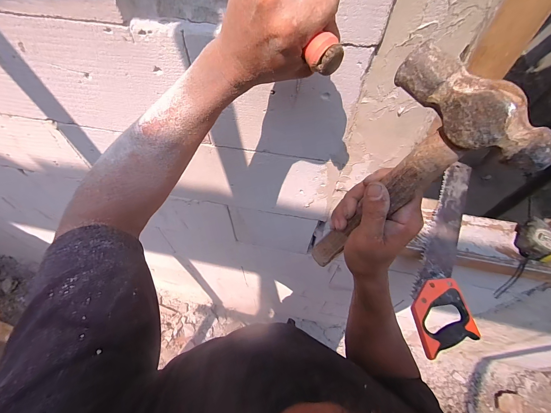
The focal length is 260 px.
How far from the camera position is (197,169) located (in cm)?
56.7

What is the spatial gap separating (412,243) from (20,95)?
875 millimetres

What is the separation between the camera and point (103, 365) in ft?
0.610

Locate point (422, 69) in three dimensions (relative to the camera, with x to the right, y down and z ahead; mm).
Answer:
(99, -92, 176)

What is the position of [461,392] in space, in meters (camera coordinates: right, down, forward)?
(0.868, 0.870, 1.228)

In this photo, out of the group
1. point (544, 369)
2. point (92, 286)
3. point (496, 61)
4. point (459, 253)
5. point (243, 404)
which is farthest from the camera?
point (544, 369)

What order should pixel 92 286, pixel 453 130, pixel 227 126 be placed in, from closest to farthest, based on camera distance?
pixel 453 130 → pixel 92 286 → pixel 227 126

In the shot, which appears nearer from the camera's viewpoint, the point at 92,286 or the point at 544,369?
the point at 92,286

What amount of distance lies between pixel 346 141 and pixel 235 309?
128.6cm

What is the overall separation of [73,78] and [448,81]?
1.768 ft

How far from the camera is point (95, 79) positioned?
0.430m

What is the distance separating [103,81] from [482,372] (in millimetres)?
1818

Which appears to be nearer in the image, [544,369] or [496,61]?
[496,61]

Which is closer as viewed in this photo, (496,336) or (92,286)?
(92,286)

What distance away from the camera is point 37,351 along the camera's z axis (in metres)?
0.183

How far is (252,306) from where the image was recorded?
1.407 meters

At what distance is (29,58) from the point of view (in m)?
0.422

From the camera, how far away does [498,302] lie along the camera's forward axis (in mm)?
777

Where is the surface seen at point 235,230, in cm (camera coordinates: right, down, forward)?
(-11.5, 7.1, 76.2)

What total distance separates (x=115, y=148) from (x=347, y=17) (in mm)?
292

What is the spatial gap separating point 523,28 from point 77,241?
49.3 centimetres

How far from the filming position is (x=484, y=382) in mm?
1242

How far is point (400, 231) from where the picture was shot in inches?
10.01
